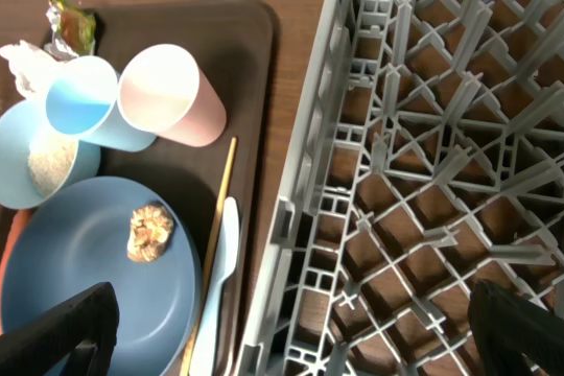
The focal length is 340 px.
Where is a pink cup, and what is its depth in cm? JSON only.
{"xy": [170, 106], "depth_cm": 33.2}
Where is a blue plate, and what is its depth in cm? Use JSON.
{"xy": [68, 255], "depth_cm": 35.1}
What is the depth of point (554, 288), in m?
0.260
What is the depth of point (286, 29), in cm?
36.6
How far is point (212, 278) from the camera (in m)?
0.321
